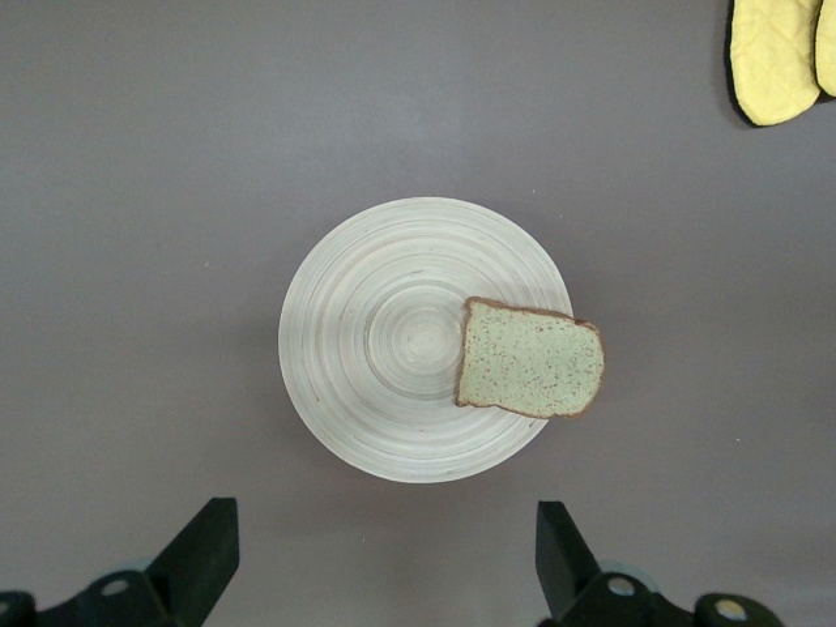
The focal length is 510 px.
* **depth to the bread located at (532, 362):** 50.8 centimeters
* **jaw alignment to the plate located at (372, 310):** 4.2 centimeters to the left / 3.9 centimeters up
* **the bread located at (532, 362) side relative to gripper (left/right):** right
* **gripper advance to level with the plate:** 36.9 centimeters
